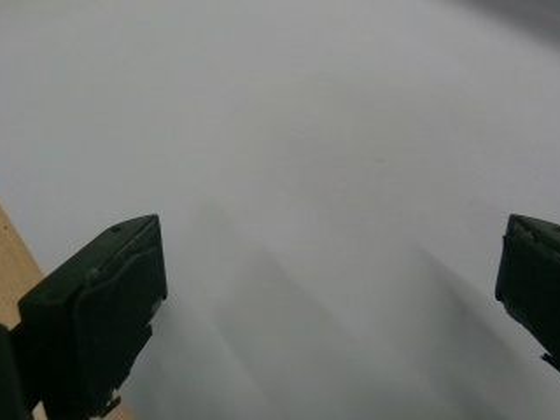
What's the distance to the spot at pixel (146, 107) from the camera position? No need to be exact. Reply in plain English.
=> Estimated at 16 cm.
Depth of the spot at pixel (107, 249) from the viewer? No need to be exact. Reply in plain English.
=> Its depth is about 8 cm.
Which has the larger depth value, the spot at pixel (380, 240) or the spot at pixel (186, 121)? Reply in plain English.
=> It's the spot at pixel (186, 121).
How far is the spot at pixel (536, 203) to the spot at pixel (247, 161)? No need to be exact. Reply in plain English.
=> approx 10 cm
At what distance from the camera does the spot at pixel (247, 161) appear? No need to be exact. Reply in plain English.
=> 14 cm or so.
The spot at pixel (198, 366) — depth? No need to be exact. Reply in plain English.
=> It's roughly 11 cm from the lens.
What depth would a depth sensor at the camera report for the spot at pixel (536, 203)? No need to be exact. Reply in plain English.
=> Roughly 13 cm from the viewpoint.
